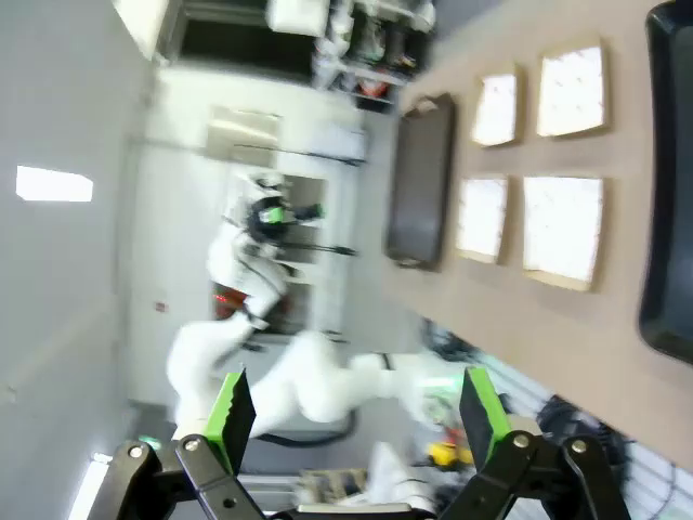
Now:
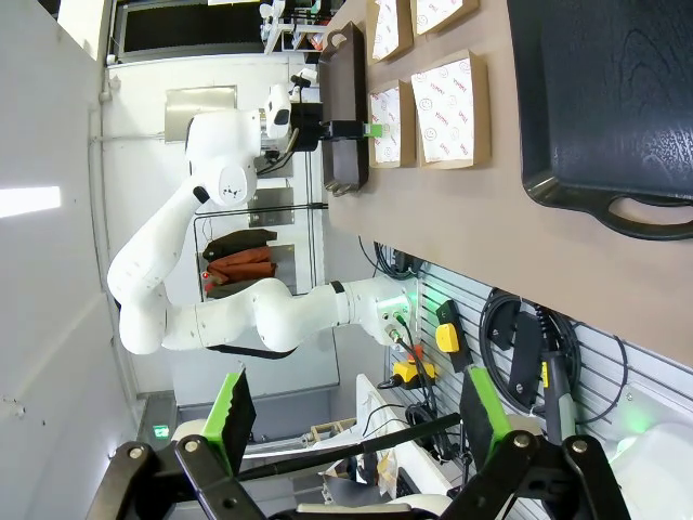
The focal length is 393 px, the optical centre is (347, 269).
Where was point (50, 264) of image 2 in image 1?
[67, 260]
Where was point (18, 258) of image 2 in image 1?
[38, 248]
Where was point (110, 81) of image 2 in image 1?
[156, 82]
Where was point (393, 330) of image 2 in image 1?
[435, 411]
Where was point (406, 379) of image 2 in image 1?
[443, 462]
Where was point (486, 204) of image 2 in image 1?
[586, 328]
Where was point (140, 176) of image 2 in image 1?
[172, 187]
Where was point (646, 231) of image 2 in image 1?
out of view
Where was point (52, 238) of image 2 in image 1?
[74, 234]
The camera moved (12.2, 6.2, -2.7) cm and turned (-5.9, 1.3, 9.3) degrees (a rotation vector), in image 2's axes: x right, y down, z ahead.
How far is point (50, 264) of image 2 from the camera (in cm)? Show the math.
Match in image 1: (67, 260)
Lens distortion: too large to triangulate
Estimated depth ≈ 240.3 cm
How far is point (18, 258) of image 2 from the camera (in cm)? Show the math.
Match in image 1: (38, 248)
Lens distortion: too large to triangulate
Estimated depth ≈ 193.2 cm
